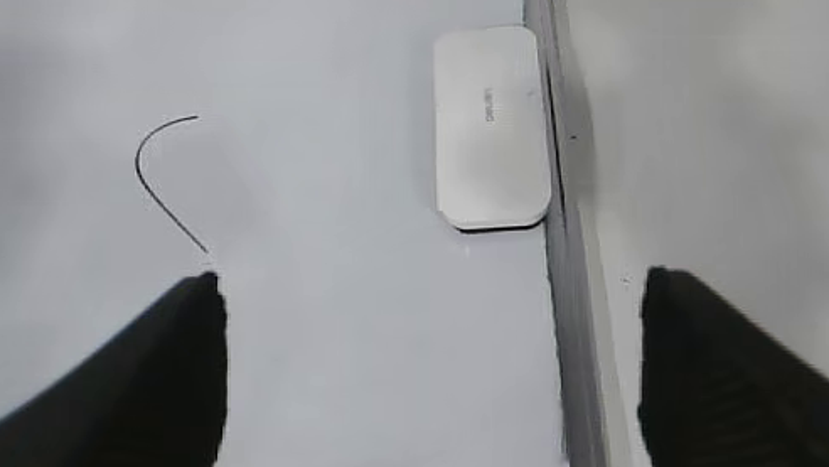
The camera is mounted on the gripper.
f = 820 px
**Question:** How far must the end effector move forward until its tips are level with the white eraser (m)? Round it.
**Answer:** 0.29 meters

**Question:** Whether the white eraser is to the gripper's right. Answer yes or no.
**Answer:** Yes

